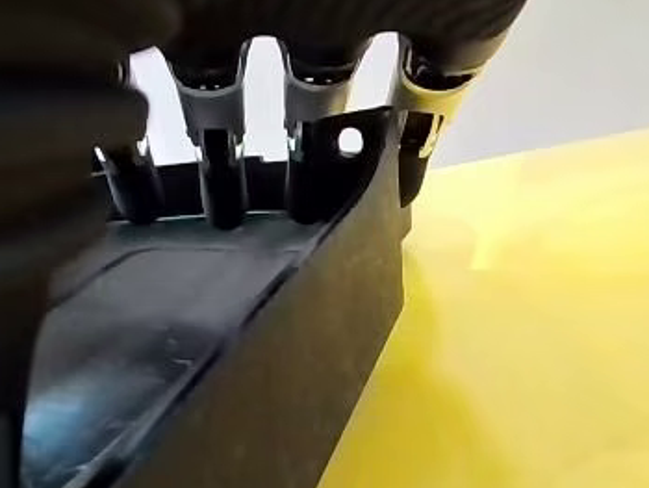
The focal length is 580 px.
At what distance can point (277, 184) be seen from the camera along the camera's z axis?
0.176 m

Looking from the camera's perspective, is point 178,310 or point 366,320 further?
point 178,310

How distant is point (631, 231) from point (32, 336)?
0.638 feet

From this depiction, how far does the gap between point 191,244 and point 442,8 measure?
0.381ft

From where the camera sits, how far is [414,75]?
4.95 inches

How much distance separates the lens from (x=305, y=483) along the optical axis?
0.338 feet

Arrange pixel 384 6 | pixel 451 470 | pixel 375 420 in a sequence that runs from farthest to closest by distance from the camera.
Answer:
pixel 375 420 → pixel 451 470 → pixel 384 6

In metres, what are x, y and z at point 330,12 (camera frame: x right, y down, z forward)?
(0.001, -0.034, 0.093)

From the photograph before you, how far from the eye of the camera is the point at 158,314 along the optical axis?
0.157m

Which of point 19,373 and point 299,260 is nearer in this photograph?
point 19,373

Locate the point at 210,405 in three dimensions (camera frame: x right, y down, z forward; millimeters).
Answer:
(-16, 22, 77)

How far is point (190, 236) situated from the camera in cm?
19.3

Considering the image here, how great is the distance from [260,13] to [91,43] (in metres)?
0.043

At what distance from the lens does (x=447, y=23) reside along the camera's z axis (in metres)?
0.100

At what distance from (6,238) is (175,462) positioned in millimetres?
39

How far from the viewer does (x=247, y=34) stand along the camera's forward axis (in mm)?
96

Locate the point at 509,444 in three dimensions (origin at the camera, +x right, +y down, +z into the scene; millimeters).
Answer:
(40, 44, 127)

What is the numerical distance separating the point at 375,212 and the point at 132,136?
0.247 ft

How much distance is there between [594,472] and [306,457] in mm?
58

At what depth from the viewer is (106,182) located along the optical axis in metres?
0.200

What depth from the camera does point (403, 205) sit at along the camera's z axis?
17.0cm

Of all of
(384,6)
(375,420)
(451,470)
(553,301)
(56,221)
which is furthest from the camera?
(553,301)
